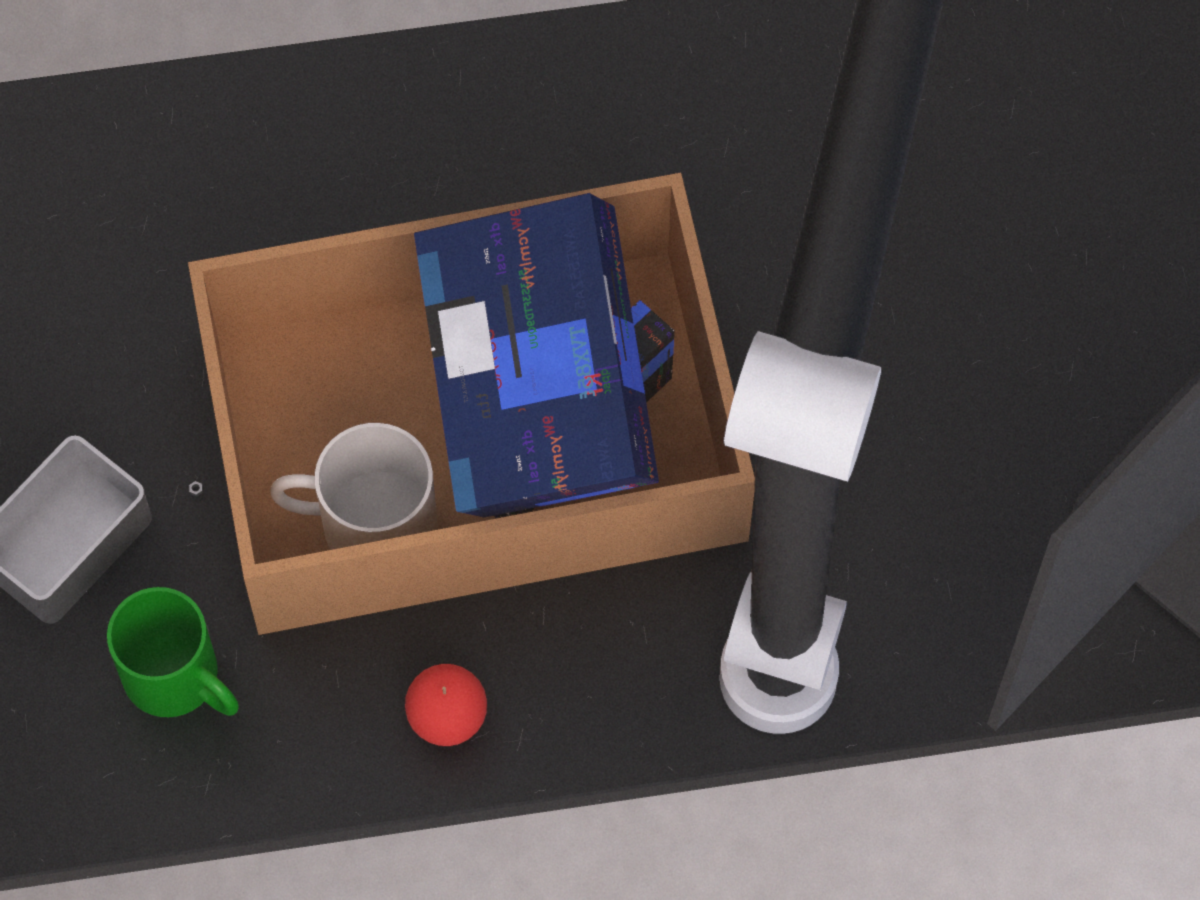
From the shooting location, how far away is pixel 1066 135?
2.773 metres

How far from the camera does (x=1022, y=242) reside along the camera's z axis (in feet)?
8.974

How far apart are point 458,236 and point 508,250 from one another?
41mm

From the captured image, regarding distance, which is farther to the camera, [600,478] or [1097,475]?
[1097,475]

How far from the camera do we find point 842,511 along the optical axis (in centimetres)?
264.5

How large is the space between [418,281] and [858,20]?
0.695 meters

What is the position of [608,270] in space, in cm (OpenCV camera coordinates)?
(0.6, -13.0, 249.6)

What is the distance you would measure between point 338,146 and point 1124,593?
72.0cm

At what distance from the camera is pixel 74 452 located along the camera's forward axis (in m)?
2.631

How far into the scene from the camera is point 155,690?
2522mm

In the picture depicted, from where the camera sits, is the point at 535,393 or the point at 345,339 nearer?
the point at 535,393

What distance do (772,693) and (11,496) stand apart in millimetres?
591

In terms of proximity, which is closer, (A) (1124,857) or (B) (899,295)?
(B) (899,295)

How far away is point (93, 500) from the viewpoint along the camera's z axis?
2.643 metres

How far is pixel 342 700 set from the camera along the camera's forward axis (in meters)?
2.585

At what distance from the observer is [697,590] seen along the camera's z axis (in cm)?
262.0

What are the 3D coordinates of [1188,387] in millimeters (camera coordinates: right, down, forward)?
(458, -49, 2676)
